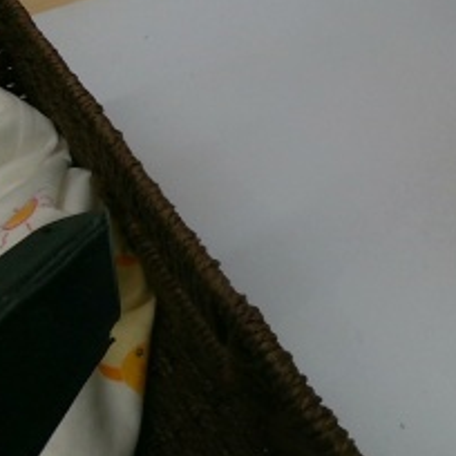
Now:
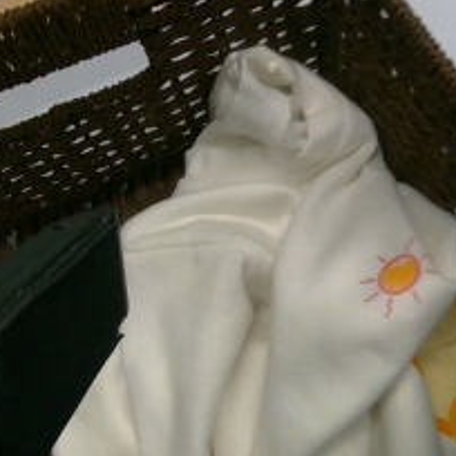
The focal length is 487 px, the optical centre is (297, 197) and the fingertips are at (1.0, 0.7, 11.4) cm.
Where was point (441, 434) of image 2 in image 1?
[107, 379]
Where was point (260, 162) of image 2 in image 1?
out of view
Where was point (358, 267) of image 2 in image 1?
out of view
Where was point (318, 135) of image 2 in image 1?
out of view
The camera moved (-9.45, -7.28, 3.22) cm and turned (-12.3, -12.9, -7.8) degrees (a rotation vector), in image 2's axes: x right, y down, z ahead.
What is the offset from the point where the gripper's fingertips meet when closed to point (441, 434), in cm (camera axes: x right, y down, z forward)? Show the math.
Same point in image 1: (107, 379)
Lens distortion: small
Corrected for the turn = (107, 379) rotated by (12.3, 12.9, 7.8) degrees = (217, 243)
Disparity in x = 217 - 441 = -224 px
Pixels from centre = 217 - 297 = -80 px
Depth = (focal length * move right - pixels from centre * move ahead) / disparity = (487 * (-9.45) - (-80) * 3.22) / (-224) = (-4602.15 - (-257.6)) / (-224) = -4344.55 / (-224) = 19.4 cm
Right of the camera: about 5.8 cm
Down from the camera: about 9.6 cm
From the fingertips = (right, down, depth) - fingertips = (5.8, 9.6, 19.4) - (1.0, 0.7, 11.4) = (4.8, 8.9, 8.0) cm
Would closing now pinch that exact spot? no
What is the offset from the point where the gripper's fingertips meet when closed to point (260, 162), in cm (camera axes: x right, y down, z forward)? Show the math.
Same point in image 1: out of view, so can't triangulate
Depth by eye: about 22.1 cm
Right of the camera = (x - centre x) * depth / focal length = (260 - 297) * 22.1 / 487 = -1.7 cm
Down from the camera = (y - centre y) * depth / focal length = (162 - 197) * 22.1 / 487 = -1.6 cm
From the fingertips = (right, down, depth) - fingertips = (-1.7, -1.6, 22.1) - (1.0, 0.7, 11.4) = (-2.7, -2.3, 10.7) cm
Would closing now pinch that exact spot? no
